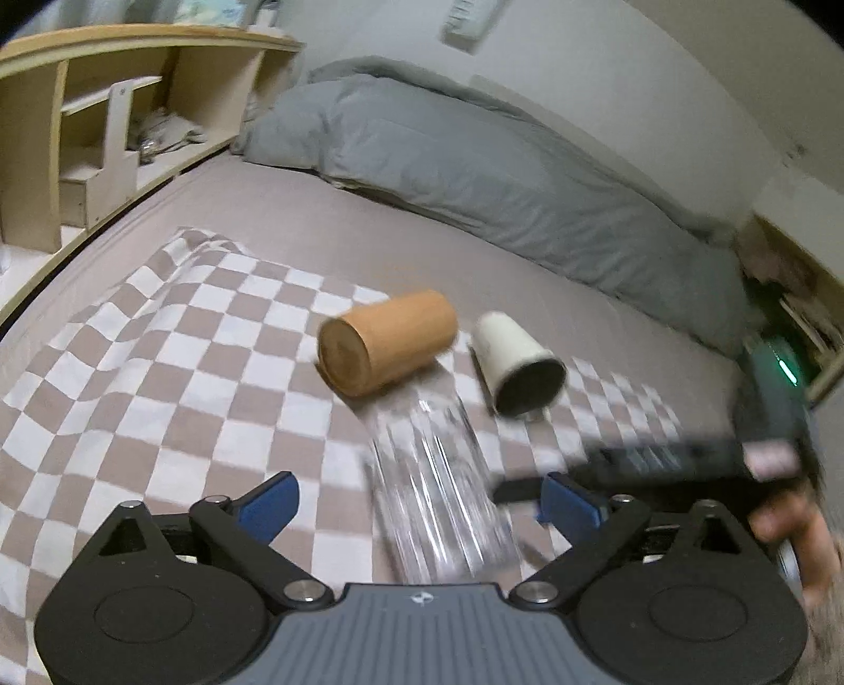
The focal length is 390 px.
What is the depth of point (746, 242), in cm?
130.0
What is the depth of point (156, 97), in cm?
63.7
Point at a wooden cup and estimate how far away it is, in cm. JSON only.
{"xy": [367, 348], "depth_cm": 29.7}
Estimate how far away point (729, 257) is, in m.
1.258
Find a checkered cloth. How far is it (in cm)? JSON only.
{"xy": [183, 389], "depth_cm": 26.8}
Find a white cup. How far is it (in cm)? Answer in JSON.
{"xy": [523, 374], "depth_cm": 39.4}
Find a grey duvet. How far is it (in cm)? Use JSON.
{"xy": [461, 158], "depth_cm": 88.5}
